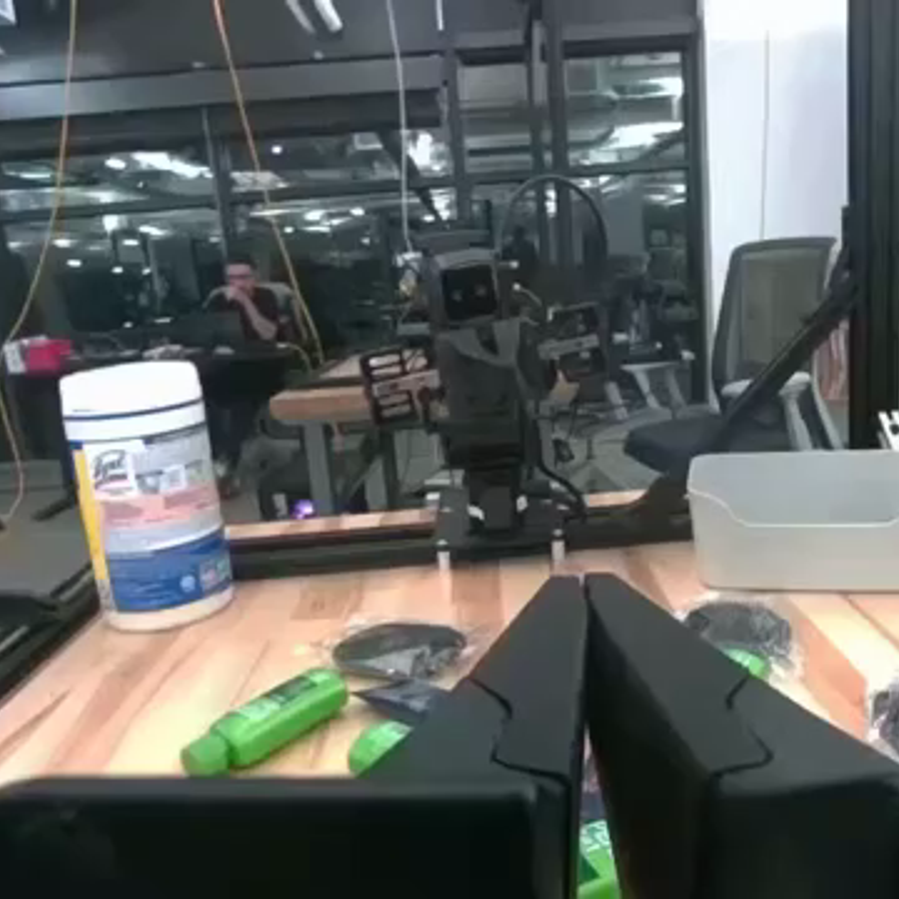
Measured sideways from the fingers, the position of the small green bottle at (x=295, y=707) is 14 centimetres left.
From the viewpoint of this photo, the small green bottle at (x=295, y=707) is 48 centimetres away.
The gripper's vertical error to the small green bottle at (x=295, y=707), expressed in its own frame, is 25 centimetres down.
